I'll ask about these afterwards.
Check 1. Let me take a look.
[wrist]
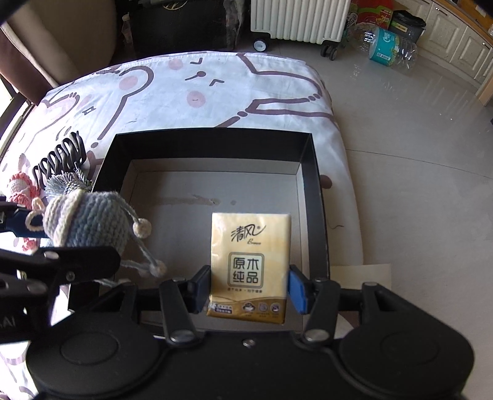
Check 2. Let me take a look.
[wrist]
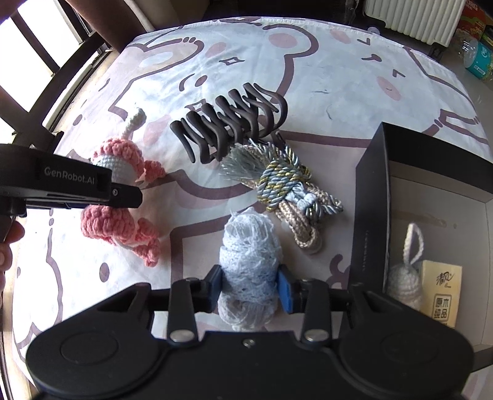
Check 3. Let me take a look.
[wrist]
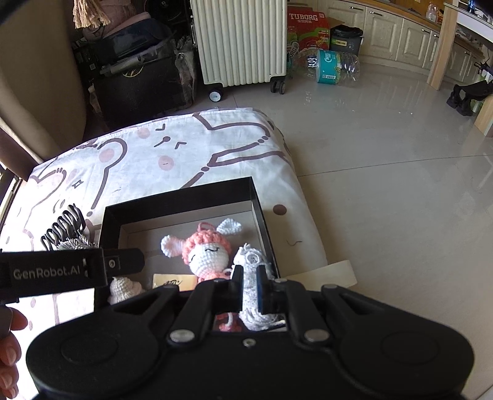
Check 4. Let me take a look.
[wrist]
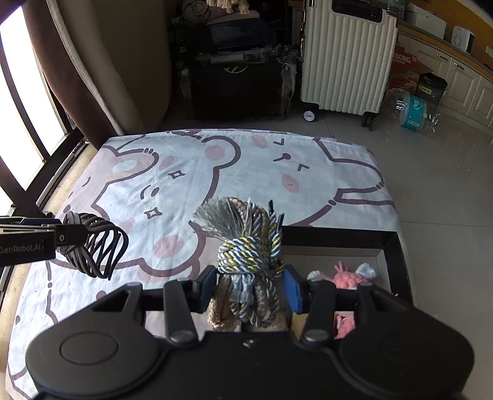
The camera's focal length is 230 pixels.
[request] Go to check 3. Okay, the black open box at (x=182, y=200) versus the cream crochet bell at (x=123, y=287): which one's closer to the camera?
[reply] the cream crochet bell
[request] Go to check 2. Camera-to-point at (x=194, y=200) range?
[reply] 20.6 centimeters
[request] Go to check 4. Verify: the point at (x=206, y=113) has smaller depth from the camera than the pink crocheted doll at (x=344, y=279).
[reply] no
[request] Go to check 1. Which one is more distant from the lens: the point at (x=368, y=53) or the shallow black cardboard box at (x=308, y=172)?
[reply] the point at (x=368, y=53)
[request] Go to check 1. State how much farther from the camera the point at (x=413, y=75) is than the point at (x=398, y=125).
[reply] 17.3 centimeters
